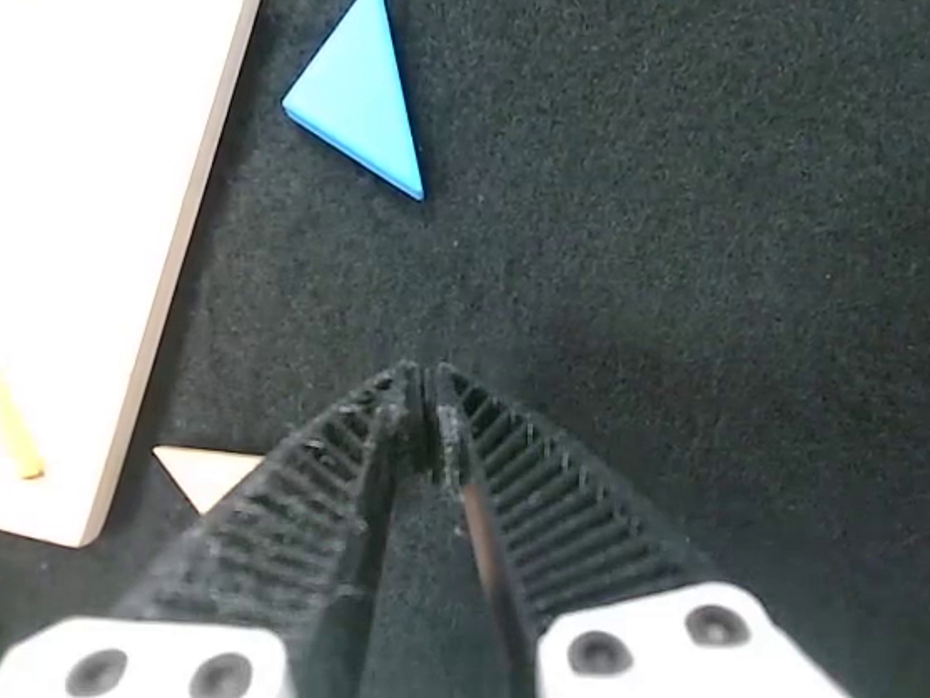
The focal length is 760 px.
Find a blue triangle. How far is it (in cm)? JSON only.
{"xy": [346, 97], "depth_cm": 15.5}
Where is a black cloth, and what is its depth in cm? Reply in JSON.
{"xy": [720, 226], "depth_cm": 16.4}
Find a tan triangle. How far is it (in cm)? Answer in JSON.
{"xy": [204, 473], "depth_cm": 14.6}
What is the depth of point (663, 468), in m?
0.158
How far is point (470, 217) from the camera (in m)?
0.161
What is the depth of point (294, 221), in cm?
15.9
